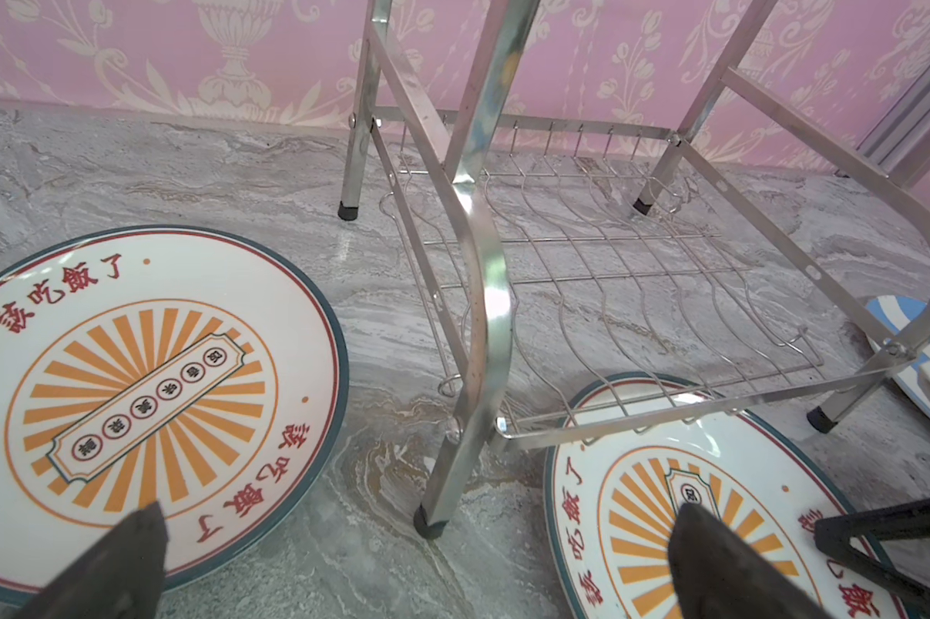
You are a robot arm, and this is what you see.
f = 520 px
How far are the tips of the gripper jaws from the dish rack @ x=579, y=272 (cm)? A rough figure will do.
Close to 37 centimeters.
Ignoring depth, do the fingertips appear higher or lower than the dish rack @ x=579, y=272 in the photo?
The fingertips are lower in the photo.
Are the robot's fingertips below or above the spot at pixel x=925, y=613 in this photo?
In the photo, the robot's fingertips are above the spot at pixel x=925, y=613.
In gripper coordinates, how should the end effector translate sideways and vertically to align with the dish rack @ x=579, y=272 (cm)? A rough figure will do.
Go 14 centimeters right and 14 centimeters down.
